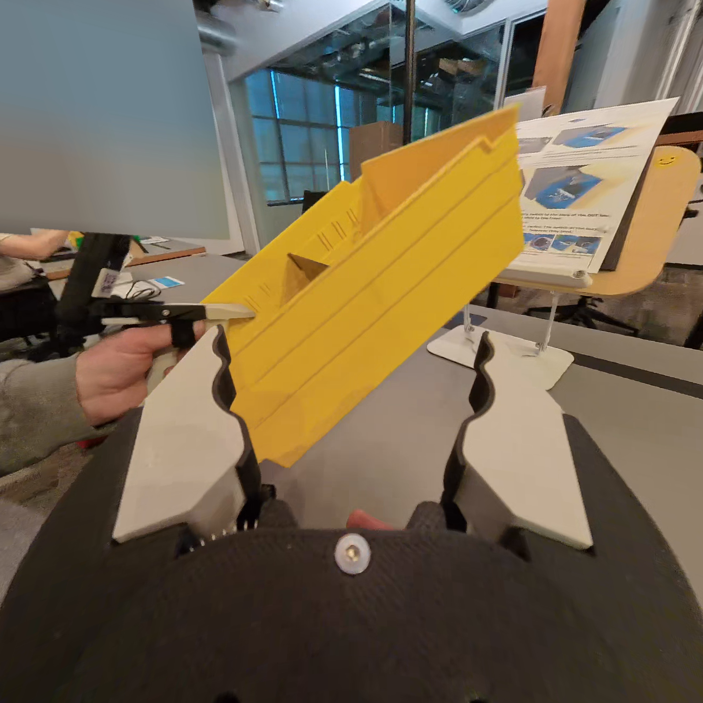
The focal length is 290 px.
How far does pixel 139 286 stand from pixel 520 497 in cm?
148.3

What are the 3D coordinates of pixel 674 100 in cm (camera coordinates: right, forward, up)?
(53.9, 49.2, 41.8)

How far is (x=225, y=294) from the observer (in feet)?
1.12

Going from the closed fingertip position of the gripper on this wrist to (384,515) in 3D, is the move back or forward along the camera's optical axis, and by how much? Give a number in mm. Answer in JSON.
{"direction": "forward", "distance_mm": 148}

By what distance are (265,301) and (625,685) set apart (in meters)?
0.36

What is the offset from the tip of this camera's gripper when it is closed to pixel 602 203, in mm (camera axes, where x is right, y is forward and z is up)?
(362, 274, 200)

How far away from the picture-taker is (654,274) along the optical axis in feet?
1.21

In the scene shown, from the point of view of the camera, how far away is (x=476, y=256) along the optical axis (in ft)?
0.71

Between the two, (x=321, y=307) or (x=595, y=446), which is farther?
(x=321, y=307)

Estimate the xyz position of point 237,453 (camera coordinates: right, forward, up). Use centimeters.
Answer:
(-2.7, 7.1, -2.4)

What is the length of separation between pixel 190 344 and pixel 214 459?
284 mm

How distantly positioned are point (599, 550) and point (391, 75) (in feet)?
18.32

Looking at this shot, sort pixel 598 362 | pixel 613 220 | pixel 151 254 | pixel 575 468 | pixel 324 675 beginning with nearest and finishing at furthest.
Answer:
pixel 324 675, pixel 575 468, pixel 613 220, pixel 598 362, pixel 151 254

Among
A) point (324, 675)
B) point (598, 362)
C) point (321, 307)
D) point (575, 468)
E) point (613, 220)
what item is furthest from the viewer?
point (598, 362)

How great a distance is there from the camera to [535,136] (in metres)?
0.55

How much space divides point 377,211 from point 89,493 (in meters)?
0.38

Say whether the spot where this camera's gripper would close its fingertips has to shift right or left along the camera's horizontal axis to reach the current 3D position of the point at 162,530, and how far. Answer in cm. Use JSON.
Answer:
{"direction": "left", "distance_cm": 3.7}

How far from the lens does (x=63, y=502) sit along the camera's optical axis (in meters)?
0.06

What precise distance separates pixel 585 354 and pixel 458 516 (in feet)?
1.47

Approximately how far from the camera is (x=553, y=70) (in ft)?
6.62

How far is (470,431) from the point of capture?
77 mm

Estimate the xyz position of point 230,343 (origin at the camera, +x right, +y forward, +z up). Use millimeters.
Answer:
(-144, 349, 9)

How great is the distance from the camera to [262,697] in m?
0.04

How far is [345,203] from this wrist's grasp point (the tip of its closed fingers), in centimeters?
26.2

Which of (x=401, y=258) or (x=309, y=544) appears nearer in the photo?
(x=309, y=544)

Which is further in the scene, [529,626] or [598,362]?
[598,362]

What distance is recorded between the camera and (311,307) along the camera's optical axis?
0.17 metres
